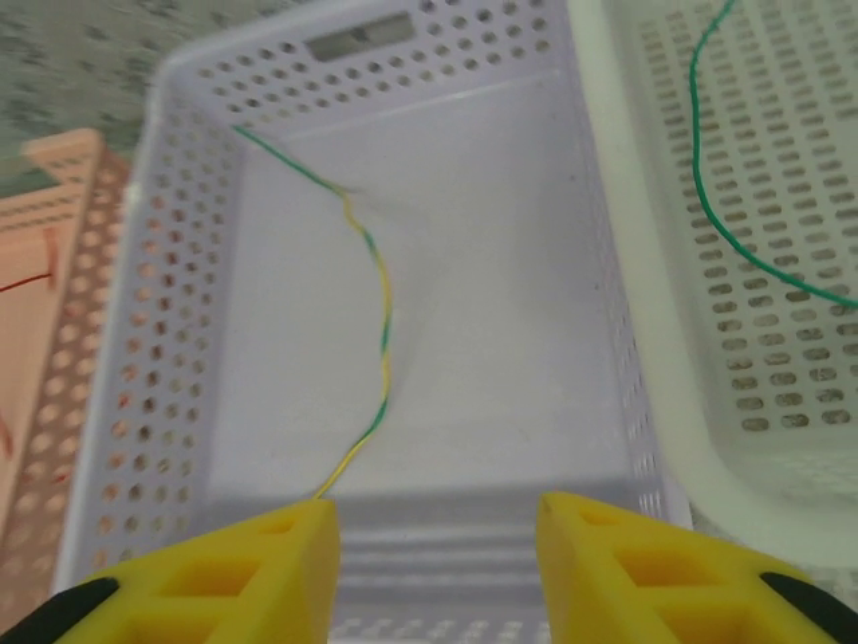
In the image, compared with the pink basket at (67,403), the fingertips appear lower.
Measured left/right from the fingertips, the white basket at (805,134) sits 8 in to the right.
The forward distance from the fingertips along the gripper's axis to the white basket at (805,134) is 9 in.
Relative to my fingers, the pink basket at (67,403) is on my left.
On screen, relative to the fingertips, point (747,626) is lower.
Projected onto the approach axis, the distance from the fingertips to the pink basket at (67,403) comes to 7 in.
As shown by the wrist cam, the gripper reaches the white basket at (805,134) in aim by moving up.
